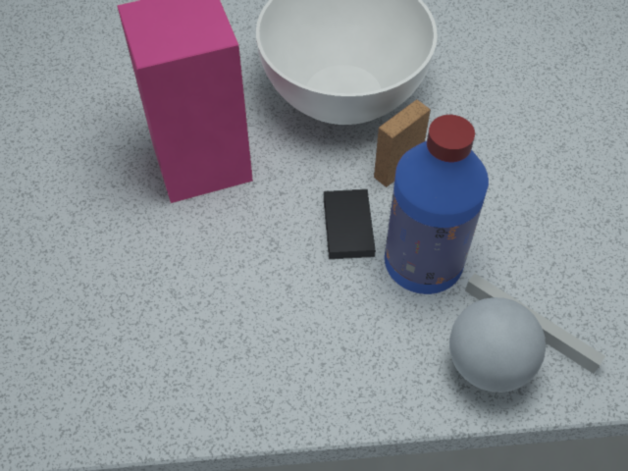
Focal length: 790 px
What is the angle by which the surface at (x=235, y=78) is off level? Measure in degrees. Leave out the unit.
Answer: 90
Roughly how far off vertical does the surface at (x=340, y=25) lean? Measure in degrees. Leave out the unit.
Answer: 34
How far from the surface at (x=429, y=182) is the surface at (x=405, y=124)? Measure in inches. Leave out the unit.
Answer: 4.7
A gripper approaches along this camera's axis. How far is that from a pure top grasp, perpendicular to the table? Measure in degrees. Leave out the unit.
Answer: 34
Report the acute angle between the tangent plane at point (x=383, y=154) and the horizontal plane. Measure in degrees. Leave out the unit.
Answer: 90
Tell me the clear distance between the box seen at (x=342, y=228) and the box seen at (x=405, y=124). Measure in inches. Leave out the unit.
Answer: 0.7
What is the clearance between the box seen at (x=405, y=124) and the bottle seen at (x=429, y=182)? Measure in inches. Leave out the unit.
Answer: 1.8
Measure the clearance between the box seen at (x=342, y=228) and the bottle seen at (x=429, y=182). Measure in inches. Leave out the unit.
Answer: 0.3
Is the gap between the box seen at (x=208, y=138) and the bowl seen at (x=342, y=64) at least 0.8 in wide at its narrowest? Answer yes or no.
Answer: yes
